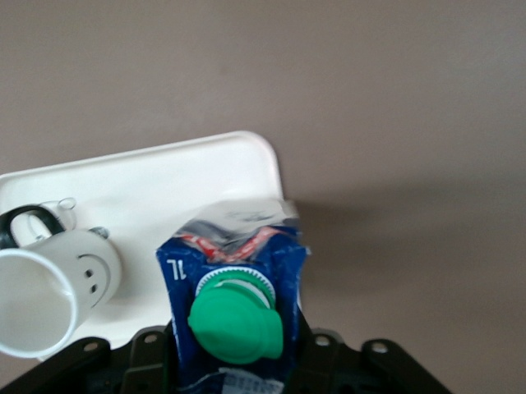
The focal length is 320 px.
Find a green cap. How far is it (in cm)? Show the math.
Location: (234, 320)
Opposite edges: (225, 269), (242, 363)
Apparent size = sqrt((242 - 225)**2 + (363 - 269)**2) = 96 px
True size ~ 3.1 cm
Depth = focal length * true size / apparent size = 320 * 3.1 / 96 = 10.3 cm
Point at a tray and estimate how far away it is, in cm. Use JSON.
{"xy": [141, 193], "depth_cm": 32.4}
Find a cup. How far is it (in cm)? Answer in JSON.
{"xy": [50, 305], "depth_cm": 29.2}
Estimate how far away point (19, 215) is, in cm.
31.8
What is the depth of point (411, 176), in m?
0.312
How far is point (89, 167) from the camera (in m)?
0.325
